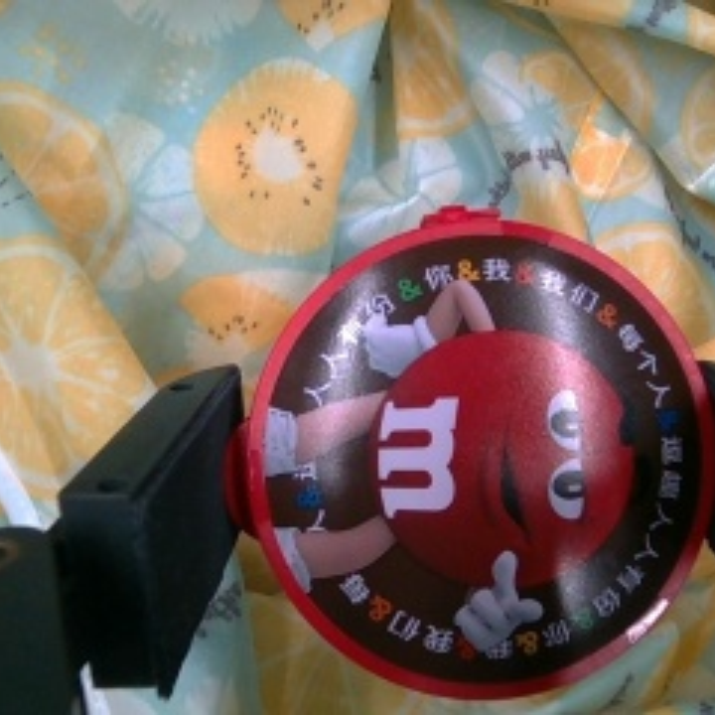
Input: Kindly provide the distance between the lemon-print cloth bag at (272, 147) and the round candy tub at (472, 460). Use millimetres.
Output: That's roughly 105 millimetres.
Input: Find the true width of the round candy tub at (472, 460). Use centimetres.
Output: 6 centimetres, roughly.
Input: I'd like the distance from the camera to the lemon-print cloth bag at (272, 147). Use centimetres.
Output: It's about 16 centimetres away.
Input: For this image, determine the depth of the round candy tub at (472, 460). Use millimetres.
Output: Somewhere near 86 millimetres.
